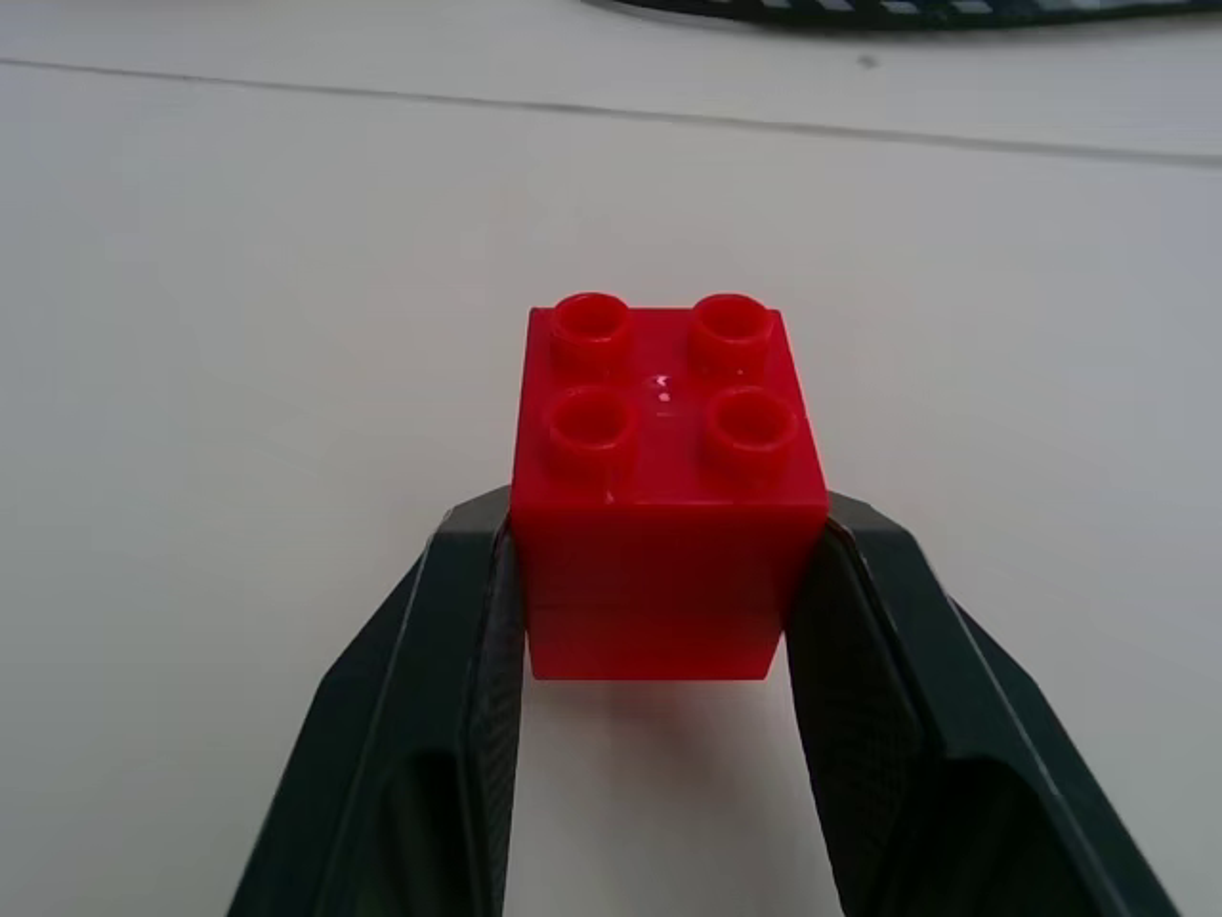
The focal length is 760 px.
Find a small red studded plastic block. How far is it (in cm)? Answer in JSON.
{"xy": [665, 482], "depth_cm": 7.6}
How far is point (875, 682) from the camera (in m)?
0.063
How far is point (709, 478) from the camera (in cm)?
7.6
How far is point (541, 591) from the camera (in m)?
0.084
